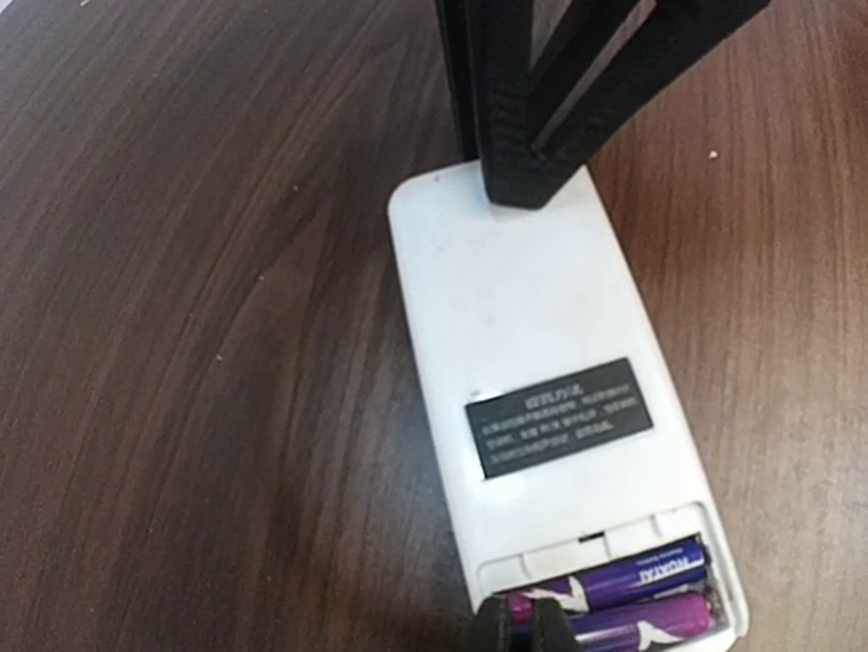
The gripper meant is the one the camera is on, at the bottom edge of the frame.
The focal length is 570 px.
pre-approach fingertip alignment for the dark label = 0.6cm right; 2.1cm up
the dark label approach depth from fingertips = 3.5cm
